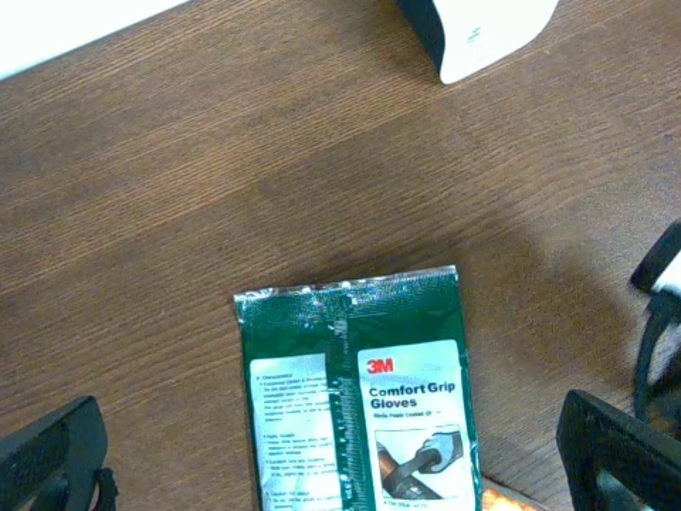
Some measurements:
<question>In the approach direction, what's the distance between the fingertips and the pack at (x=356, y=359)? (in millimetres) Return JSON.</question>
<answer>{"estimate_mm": 149}</answer>
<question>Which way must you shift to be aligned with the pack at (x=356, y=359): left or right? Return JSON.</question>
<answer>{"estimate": "right"}</answer>
